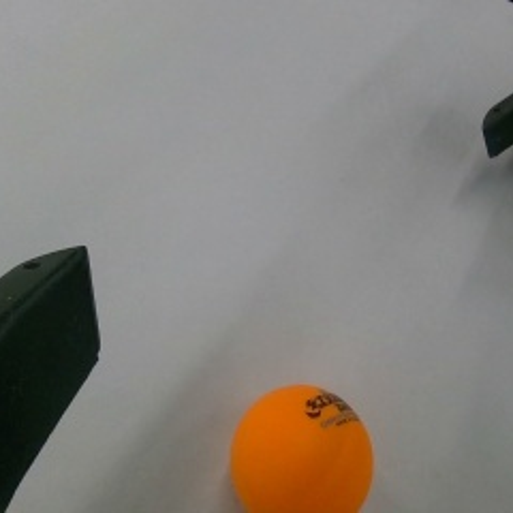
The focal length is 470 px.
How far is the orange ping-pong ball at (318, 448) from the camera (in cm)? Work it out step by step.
Physical size ≈ 3.8 cm
Opposite edges: (231, 448), (372, 448)
Size in the image = 372 − 231 = 141 px
Distance from the camera = focal length × physical size ÷ size in the image = 470 × 3.8 ÷ 141 = 12.7 cm
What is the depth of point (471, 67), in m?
0.307
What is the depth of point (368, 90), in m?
0.271
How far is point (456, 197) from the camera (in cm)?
23.6
